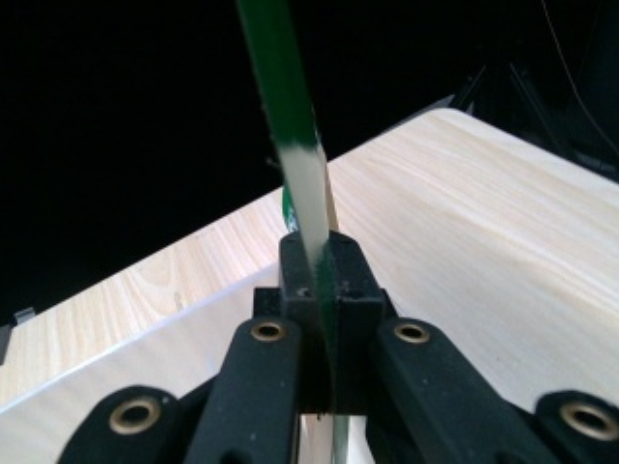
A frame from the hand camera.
> Please tell me the depth of the surface at (45, 331) as seen from the camera. Report lengths in centimeters. No need to be exact. Spell it out.
Thirty-six centimetres
> Determine whether the surface at (610, 366) is located at a distance greater than 40 centimetres from the camera. Answer yes or no.
No
> Am I right that the surface at (612, 277) is closer to the camera than the surface at (374, 126), or not? Answer yes or no.
Yes
> Distance of the surface at (382, 432) from the lens, in centimeters? No need to be exact. Spell it out.
Seven centimetres
> Based on this photo, what's the distance between the surface at (382, 432) and the surface at (610, 366), in centimeters? No need to be exact. Spell it out.
Twenty-five centimetres
